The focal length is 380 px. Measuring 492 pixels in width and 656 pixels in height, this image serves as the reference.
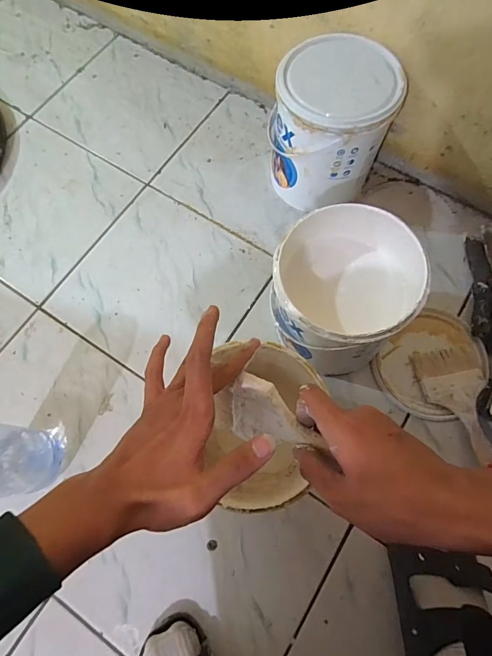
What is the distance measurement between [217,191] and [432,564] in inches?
26.74

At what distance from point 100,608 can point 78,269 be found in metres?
0.518

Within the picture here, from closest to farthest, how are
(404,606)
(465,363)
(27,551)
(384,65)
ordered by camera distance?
(27,551) < (404,606) < (384,65) < (465,363)

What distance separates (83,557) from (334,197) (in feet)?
2.082

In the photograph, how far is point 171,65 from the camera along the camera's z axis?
2.760ft

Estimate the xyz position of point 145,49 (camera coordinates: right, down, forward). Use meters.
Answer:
(-0.225, -0.624, 0.854)

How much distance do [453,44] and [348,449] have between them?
1.927 feet

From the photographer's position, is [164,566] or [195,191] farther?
[195,191]

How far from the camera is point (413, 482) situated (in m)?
0.244

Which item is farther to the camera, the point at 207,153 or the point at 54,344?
the point at 207,153

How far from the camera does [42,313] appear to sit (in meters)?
0.647

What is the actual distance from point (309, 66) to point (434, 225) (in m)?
0.360

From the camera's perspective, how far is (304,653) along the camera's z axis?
497 millimetres

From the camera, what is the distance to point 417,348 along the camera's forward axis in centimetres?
62.4

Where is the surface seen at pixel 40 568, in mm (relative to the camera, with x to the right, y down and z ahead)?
(-121, 142, 225)

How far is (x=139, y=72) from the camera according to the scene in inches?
32.73

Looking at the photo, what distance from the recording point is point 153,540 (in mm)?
541

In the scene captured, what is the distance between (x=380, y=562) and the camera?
0.529 metres

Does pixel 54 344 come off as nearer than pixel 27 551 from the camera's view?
No

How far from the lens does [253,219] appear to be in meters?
0.709

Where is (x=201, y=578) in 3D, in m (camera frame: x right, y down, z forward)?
(-0.062, 0.345, 0.526)

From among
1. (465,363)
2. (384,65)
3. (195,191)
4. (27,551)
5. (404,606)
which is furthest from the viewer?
(195,191)

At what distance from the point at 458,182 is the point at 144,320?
0.625 meters
